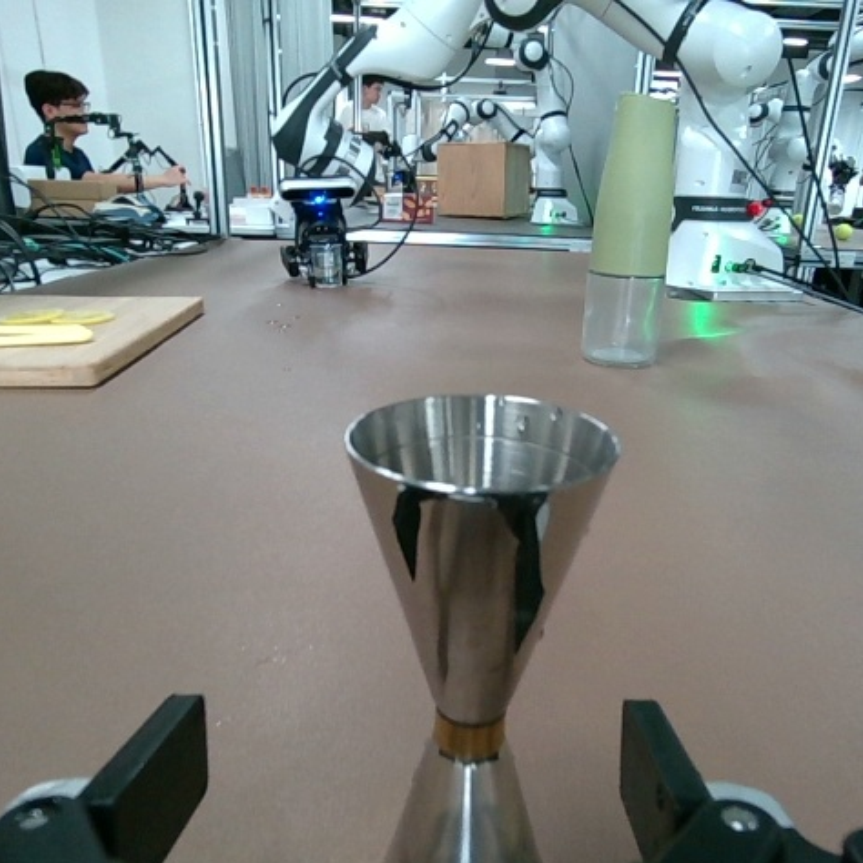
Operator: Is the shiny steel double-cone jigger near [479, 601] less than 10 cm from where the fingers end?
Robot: Yes
